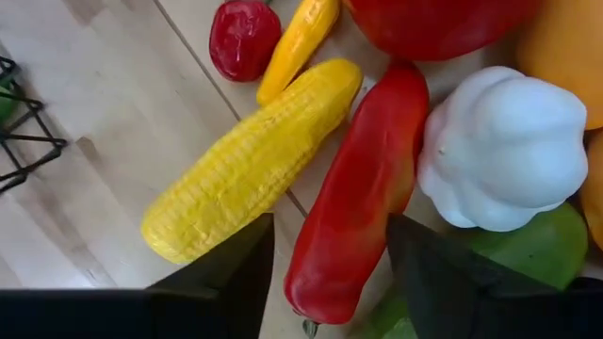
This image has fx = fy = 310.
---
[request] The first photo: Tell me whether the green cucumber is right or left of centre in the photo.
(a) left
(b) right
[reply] b
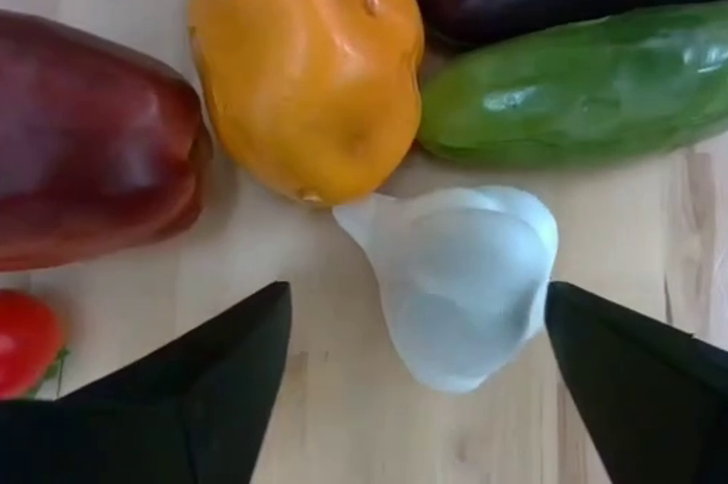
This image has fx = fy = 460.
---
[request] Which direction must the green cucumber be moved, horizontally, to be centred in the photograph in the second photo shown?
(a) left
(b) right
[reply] a
